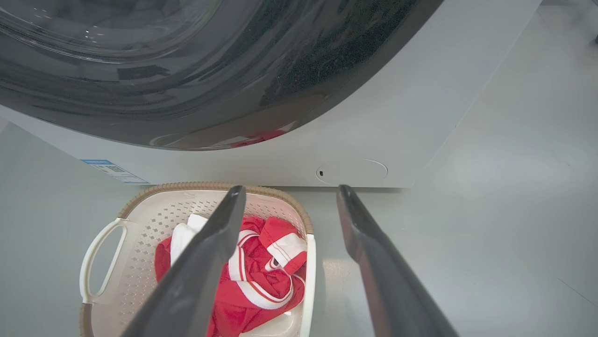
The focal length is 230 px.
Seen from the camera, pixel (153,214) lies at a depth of 33.7 centimeters.
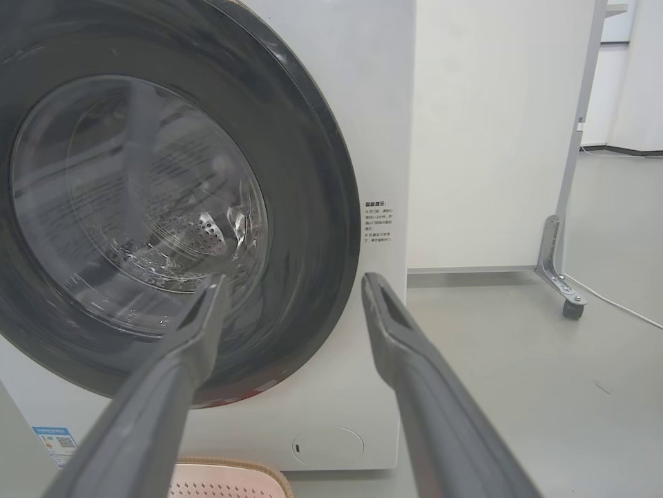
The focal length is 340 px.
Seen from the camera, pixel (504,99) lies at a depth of 95.2 centimeters.
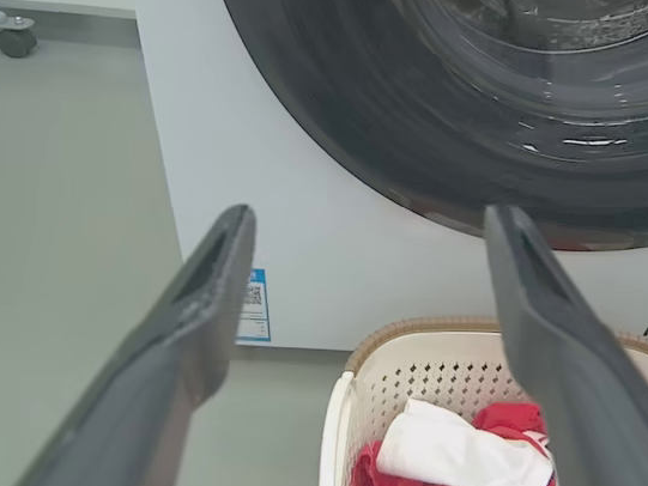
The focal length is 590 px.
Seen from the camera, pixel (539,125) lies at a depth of 40.5 centimeters.
